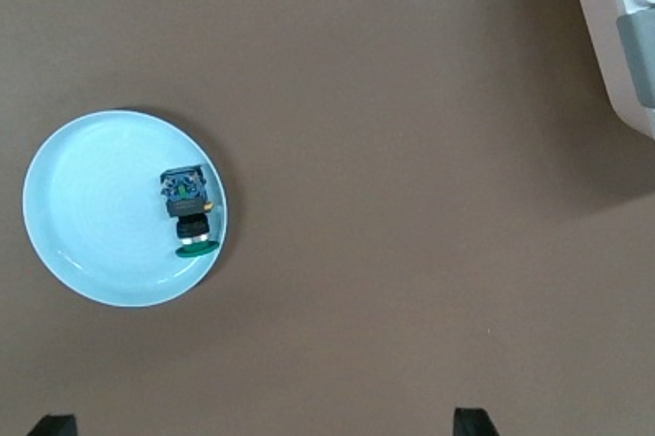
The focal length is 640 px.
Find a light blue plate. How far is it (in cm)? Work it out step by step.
Position in the image: (102, 231)
Edges: (125, 112), (125, 305)
Span in the image = 305 - 112 = 193 px
True span ≈ 18.2 cm
Depth = focal length * true span / span in the image = 640 * 18.2 / 193 = 60.4 cm
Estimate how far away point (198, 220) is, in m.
0.568
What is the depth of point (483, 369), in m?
0.629
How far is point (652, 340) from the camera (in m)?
0.620
